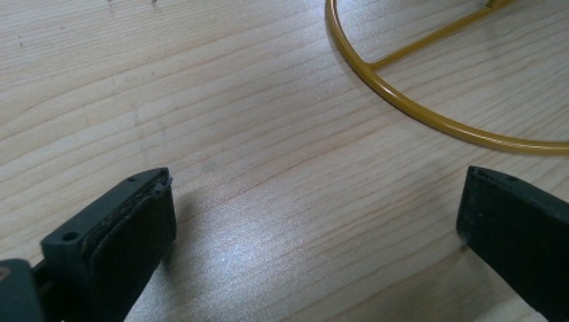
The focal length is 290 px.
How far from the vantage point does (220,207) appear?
126 mm

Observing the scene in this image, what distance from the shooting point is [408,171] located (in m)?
0.133

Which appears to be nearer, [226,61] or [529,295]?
[529,295]

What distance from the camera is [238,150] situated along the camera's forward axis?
0.136 m

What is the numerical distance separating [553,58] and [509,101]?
0.144 ft

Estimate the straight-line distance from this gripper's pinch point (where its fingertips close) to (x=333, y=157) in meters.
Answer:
0.027

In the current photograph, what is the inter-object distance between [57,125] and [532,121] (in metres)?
0.234

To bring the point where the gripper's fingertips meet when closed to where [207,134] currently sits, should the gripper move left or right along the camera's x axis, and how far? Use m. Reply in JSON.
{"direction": "left", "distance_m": 0.047}

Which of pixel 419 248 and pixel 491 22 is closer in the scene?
pixel 419 248

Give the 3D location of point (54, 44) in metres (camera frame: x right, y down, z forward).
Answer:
(-0.128, -0.065, 0.161)

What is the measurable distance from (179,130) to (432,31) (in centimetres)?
15.0

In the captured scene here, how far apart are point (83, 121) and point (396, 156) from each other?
152mm

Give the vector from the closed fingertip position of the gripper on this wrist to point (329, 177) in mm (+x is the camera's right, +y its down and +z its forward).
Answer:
(10, 1, 19)

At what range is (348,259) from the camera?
11.8cm

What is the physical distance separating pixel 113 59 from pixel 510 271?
0.633 feet

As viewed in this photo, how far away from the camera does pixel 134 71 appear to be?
153 mm

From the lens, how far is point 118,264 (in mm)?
65

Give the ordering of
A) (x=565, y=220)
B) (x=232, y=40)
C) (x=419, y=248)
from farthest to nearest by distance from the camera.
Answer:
(x=232, y=40) > (x=419, y=248) > (x=565, y=220)

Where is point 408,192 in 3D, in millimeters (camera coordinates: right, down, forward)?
(56, 14, 129)

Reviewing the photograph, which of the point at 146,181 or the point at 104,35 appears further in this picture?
the point at 104,35

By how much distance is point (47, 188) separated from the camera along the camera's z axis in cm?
12.8

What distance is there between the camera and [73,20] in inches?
6.63

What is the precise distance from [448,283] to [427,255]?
1.3 cm

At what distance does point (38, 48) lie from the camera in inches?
6.28

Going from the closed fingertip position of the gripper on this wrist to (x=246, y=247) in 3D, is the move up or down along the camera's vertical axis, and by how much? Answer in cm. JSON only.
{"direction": "down", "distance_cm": 2.9}

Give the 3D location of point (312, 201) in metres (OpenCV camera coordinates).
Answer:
(0.013, 0.018, 0.127)

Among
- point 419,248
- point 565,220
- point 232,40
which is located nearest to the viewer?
point 565,220
